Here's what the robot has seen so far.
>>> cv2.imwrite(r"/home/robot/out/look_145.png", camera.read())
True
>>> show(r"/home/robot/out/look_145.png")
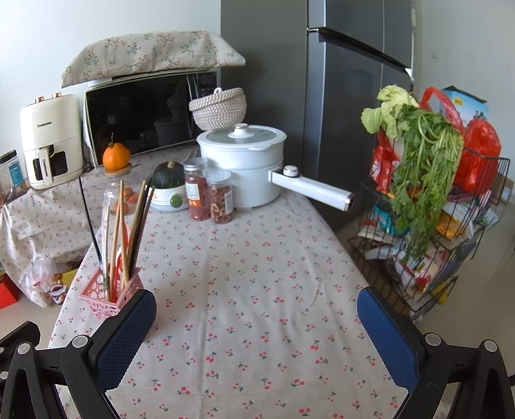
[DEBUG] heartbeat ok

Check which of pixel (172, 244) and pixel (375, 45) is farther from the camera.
pixel (375, 45)
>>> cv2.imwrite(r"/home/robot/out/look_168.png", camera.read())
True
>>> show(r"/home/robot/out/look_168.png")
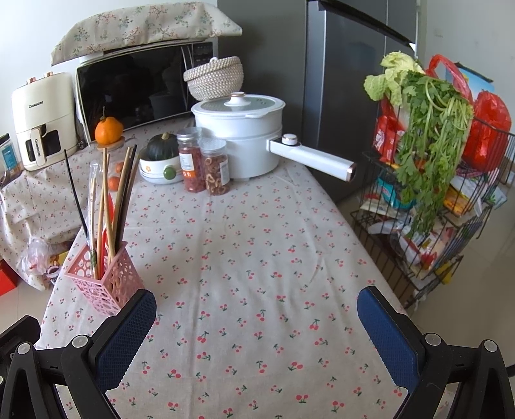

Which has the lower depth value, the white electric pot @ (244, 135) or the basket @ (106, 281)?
the basket
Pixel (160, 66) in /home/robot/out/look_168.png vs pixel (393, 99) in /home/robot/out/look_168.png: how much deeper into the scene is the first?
9.3 inches
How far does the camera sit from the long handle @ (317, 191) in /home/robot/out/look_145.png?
19.9 inches
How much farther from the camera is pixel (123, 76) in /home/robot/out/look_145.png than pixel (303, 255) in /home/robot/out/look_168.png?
4.9 inches
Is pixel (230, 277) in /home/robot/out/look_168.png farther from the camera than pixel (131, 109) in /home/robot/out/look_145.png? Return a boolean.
false
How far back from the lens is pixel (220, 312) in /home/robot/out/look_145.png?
14.0 inches
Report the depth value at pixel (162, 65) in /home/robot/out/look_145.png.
22.4 inches
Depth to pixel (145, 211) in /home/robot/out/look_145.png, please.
11.2 inches
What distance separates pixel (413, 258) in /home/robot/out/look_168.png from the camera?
17.6 inches
